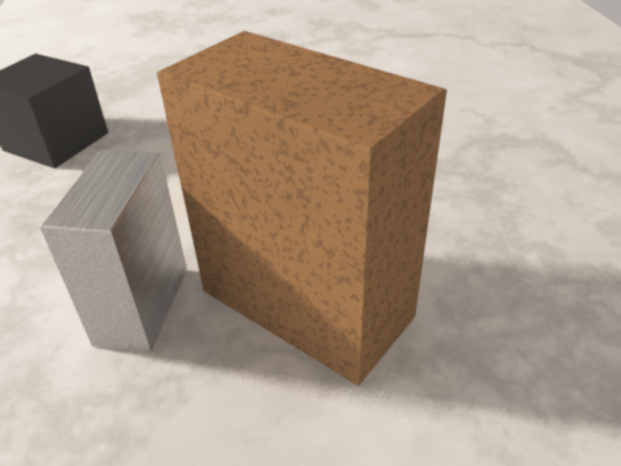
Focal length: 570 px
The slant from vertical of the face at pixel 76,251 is 0 degrees.
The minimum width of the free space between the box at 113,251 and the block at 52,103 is 138 mm.
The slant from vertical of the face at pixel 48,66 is 90 degrees.
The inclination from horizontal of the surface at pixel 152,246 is 90 degrees.
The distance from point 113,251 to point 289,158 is 93 mm.
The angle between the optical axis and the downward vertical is 49 degrees.
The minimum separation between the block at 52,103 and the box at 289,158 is 184 mm.
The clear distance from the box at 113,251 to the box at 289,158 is 15 mm.
